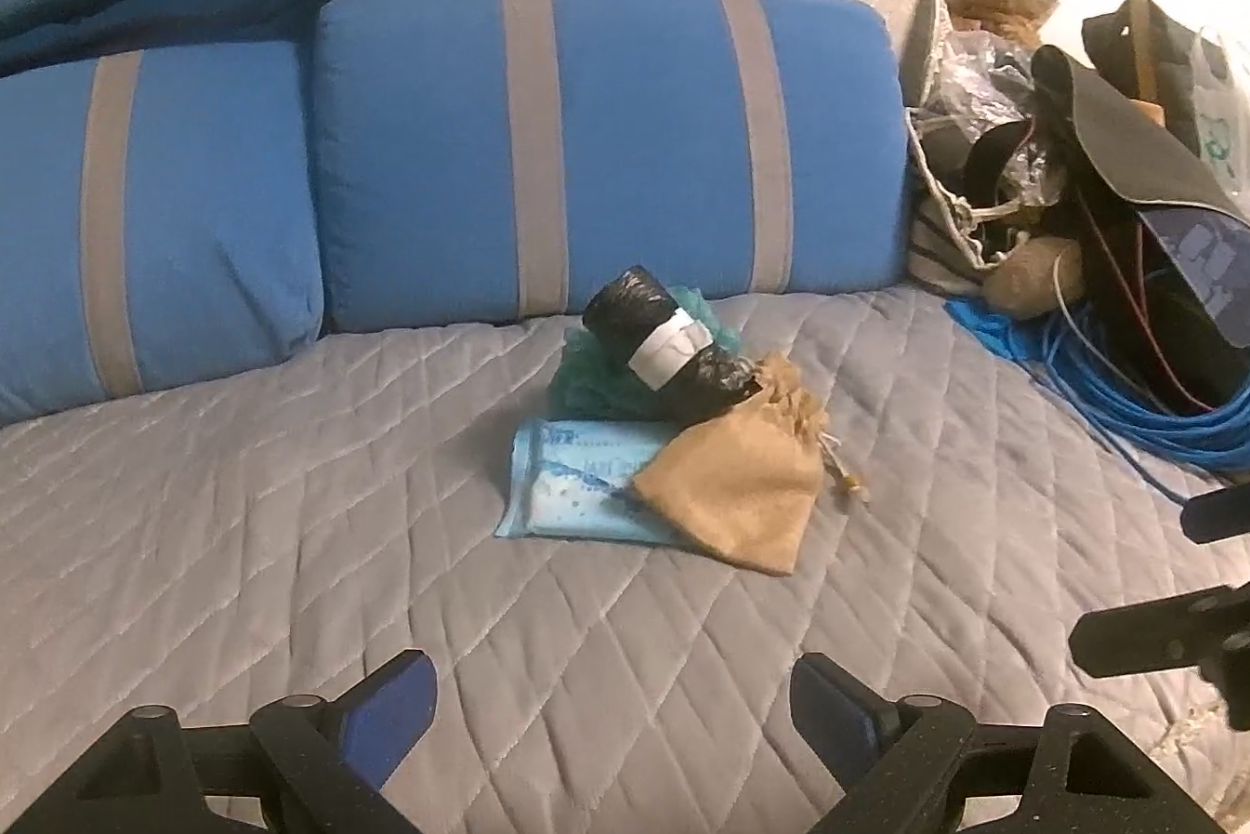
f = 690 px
### I want to know how far the grey quilted cover is from the camera. Use centimeters.
33.0 cm

### What's the range from the camera to the tan pouch? Use centimeters.
34.7 cm

### 4.8 cm wide hole, the tan pouch pass or not
True or false?
False

